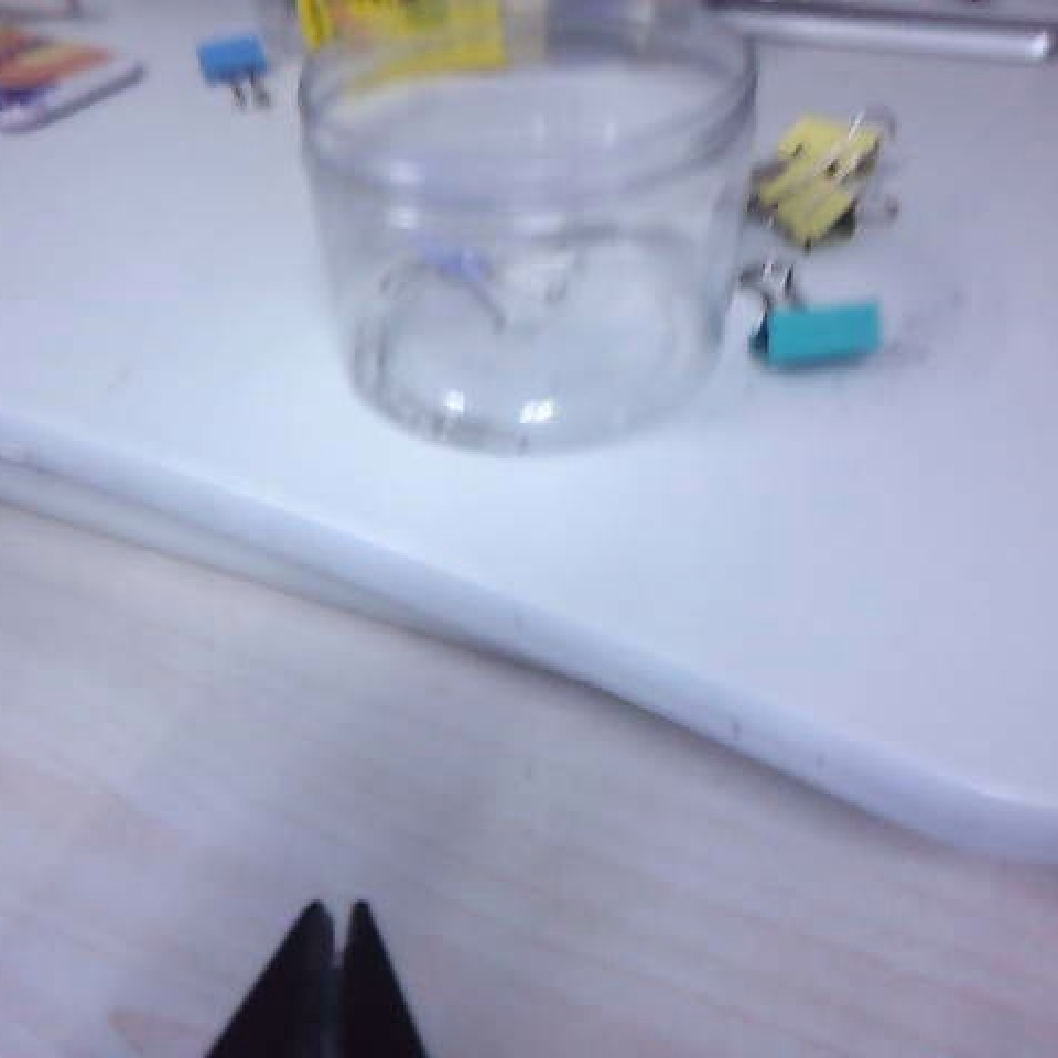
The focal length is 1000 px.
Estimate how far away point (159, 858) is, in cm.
22.9
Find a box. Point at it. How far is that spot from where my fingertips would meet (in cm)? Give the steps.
Where the fingertips would meet: at (344, 916), depth ~ 9.6 cm
Box: at (525, 245), depth ~ 20.0 cm
Forward = object depth - fingertip depth = 20.0 - 9.6 = 10.4 cm
Right of the fingertips ~ 2.6 cm
Down from the fingertips ~ -9.3 cm
Total distance = sqrt(forward**2 + right**2 + down**2) = sqrt(10.4**2 + 2.6**2 + (-9.3)**2) = 14.2 cm
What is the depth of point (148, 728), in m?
0.25
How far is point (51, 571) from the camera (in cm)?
29.8
